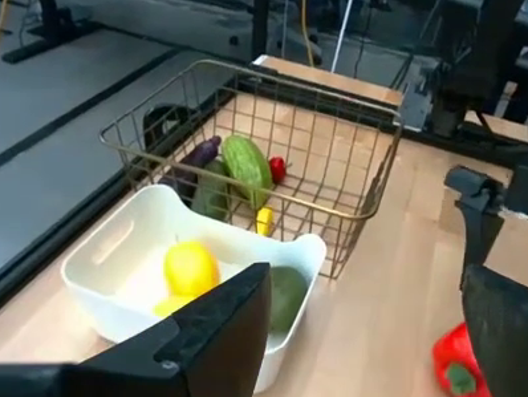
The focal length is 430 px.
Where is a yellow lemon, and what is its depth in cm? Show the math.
Location: (191, 270)
Edges: (166, 277), (215, 261)
Size in pixels = √((215 - 166)² + (277 - 261)²) = 52 px
Real size ≈ 4.7 cm
Distance = focal length · real size / size in pixels = 430 · 4.7 / 52 = 38.9 cm
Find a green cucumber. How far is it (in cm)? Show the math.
Location: (247, 165)
Edges: (233, 178), (266, 160)
Size in pixels = √((266 - 233)² + (178 - 160)²) = 38 px
Real size ≈ 4.8 cm
Distance = focal length · real size / size in pixels = 430 · 4.8 / 38 = 54.3 cm
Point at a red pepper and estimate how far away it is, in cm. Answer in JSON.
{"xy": [459, 377], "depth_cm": 36.6}
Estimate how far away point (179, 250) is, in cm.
41.2
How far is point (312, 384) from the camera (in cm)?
38.3
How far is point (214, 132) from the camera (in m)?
0.655
